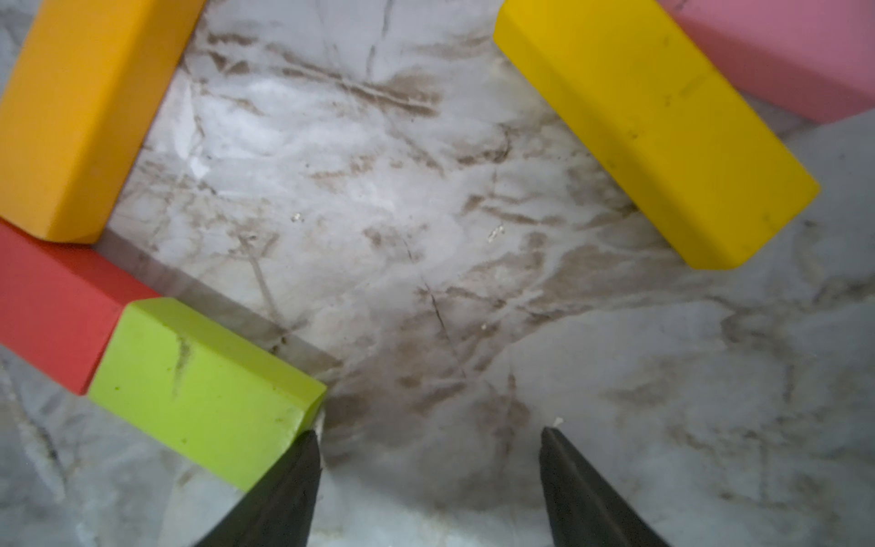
| the yellow bar at 697,160 alignment move from the gripper's centerline | right by 6.8 cm, up by 7.6 cm |
| fingertip-to-pink block at 791,50 distance | 13.9 cm |
| the yellow bar at 697,160 offset from the gripper tips along pointing direction | 2.1 cm |
